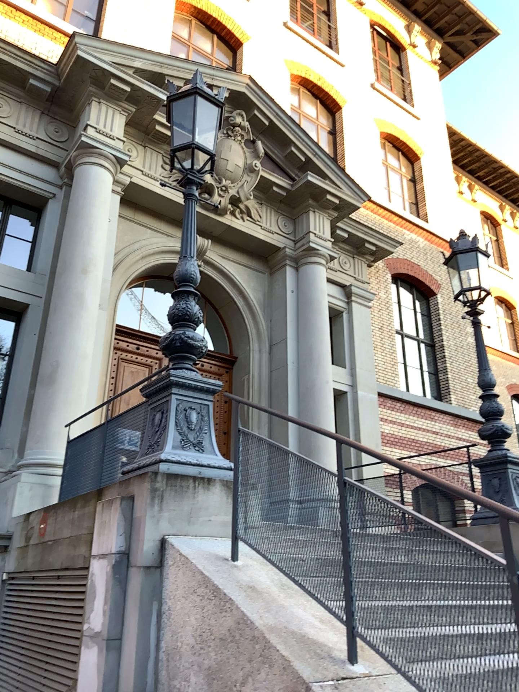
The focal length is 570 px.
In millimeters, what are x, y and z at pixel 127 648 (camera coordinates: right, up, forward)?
(-753, -1778, 3293)

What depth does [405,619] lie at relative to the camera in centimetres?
224

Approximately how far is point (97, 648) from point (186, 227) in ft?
10.4

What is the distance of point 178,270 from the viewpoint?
478cm

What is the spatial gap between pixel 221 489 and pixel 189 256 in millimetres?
1992

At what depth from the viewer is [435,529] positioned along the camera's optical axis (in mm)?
2184

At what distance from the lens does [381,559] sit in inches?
95.9

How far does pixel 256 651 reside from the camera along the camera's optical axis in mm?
2568

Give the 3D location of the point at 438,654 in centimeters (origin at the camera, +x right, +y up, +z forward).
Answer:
(65, -114, 207)

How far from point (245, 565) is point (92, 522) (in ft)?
3.77

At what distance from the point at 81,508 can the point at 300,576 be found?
6.20ft

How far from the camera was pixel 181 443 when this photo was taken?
13.3 feet

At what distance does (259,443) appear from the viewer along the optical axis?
3502 millimetres

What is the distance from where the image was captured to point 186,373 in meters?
4.36

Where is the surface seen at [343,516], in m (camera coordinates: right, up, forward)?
(0.40, -0.84, 2.72)

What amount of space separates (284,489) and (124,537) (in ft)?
3.63

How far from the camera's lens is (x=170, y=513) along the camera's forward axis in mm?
3607
